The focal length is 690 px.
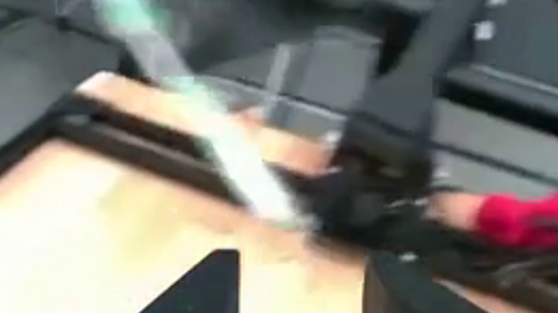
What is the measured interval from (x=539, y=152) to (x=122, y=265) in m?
2.560

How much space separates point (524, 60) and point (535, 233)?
15.34 inches

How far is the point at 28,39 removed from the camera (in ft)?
9.350

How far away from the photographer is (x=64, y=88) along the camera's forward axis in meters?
2.569

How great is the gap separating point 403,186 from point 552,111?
0.401 meters

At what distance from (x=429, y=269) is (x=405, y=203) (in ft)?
0.234

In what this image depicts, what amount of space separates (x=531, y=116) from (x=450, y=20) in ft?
1.324

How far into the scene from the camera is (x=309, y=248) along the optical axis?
71.2 centimetres

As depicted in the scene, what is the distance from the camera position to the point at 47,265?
0.608 meters

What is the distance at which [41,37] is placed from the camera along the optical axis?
2.873m

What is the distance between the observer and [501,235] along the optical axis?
2.473 feet

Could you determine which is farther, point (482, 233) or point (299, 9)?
point (482, 233)

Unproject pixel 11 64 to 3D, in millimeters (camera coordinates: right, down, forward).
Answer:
(-1046, -358, 2627)

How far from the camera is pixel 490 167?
2.755 metres

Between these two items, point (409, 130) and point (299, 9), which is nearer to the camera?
point (299, 9)

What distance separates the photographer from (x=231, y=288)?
0.090 m

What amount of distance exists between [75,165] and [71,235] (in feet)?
0.393

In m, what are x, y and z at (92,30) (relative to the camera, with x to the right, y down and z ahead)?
(-0.836, -0.562, 3.036)

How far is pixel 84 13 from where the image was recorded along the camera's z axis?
305.7 centimetres

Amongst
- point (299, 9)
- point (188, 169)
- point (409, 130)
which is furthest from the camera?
point (188, 169)

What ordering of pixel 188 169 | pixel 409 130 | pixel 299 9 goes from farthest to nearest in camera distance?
pixel 188 169
pixel 409 130
pixel 299 9

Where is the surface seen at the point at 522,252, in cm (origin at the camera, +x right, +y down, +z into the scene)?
(25.1, 9.9, 72.9)
